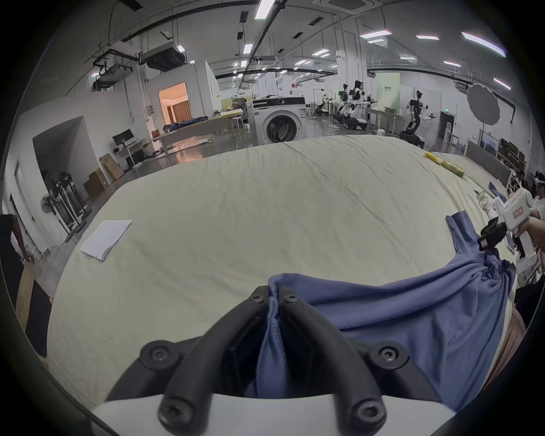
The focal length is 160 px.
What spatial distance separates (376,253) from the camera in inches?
9.14

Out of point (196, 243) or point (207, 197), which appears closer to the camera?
point (196, 243)

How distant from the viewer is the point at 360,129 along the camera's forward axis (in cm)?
386.1

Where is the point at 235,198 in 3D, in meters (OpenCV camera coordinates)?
(-0.093, -0.049, 0.389)

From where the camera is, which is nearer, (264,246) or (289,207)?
(264,246)

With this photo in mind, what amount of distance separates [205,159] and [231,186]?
387mm

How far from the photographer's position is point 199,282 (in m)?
0.22

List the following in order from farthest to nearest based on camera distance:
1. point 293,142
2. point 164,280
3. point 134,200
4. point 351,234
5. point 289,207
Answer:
1. point 293,142
2. point 134,200
3. point 289,207
4. point 351,234
5. point 164,280

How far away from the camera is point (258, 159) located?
0.59m

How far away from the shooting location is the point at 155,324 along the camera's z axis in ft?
0.52

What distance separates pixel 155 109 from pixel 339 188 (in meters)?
7.09

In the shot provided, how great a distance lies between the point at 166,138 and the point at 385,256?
175.4cm

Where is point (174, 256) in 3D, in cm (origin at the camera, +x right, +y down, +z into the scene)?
(-18.2, 7.1, 25.8)

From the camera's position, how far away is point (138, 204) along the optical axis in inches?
17.05

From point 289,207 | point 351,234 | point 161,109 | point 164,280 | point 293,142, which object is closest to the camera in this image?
point 164,280

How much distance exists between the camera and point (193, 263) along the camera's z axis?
0.25m

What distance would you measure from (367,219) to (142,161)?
604.1 centimetres

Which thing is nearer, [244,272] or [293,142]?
[244,272]

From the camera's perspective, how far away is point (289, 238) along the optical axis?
0.28 m

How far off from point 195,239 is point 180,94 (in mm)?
6963

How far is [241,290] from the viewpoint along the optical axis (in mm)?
209

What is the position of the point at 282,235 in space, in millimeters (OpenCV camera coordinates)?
(16, 30, 285)

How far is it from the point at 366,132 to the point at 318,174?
4.83 meters
